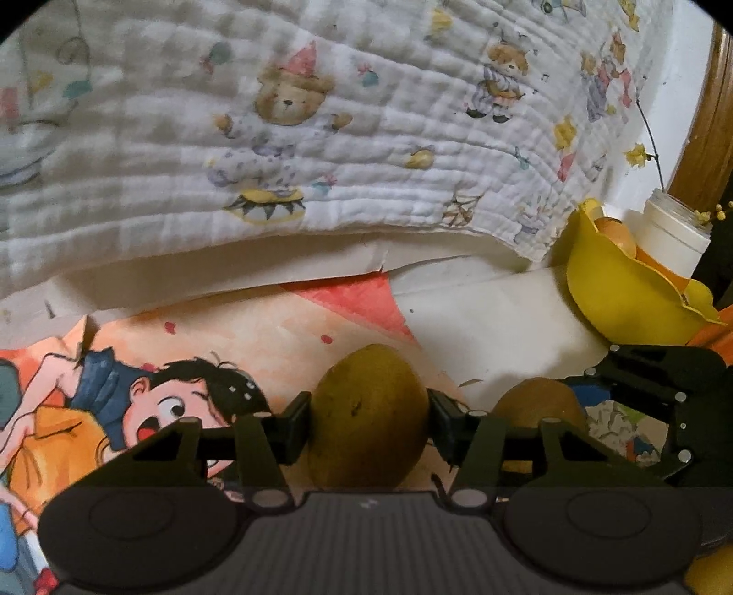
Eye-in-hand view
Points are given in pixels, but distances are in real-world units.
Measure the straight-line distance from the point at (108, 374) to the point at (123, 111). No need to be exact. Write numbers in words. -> Fourteen centimetres.
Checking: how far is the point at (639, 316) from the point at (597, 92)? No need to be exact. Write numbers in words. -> Nineteen centimetres.
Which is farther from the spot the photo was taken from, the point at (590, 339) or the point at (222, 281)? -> The point at (590, 339).
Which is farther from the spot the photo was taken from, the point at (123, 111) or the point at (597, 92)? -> The point at (597, 92).
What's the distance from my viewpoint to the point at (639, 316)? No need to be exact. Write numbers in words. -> Twenty-three centimetres.
